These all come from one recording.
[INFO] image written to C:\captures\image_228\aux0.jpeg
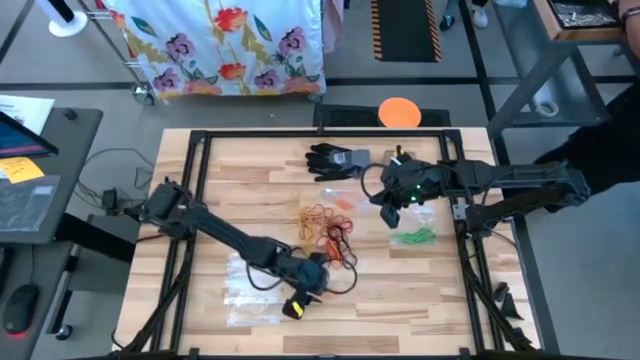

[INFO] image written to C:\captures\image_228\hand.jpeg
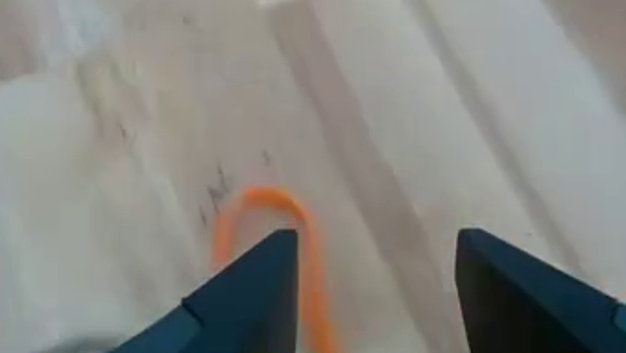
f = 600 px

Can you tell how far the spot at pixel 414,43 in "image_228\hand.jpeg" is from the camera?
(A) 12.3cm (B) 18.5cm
(B) 18.5cm
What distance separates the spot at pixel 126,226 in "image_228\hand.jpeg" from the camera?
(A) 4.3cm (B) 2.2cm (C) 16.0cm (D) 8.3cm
(C) 16.0cm
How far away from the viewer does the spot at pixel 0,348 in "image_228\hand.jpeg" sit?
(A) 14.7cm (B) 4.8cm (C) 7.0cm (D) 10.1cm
(A) 14.7cm
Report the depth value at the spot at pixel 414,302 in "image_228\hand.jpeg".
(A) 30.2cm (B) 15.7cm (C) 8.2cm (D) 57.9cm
(B) 15.7cm
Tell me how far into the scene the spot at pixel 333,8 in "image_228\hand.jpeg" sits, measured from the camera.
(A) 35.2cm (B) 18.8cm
(B) 18.8cm
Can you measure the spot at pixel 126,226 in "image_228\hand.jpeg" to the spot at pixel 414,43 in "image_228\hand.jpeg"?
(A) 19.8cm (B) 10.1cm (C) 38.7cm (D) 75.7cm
(B) 10.1cm
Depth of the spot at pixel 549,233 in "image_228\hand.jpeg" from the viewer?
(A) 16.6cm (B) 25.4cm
(A) 16.6cm
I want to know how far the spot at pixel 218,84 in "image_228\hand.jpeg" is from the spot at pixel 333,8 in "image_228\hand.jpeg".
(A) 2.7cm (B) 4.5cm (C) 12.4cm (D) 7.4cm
(B) 4.5cm
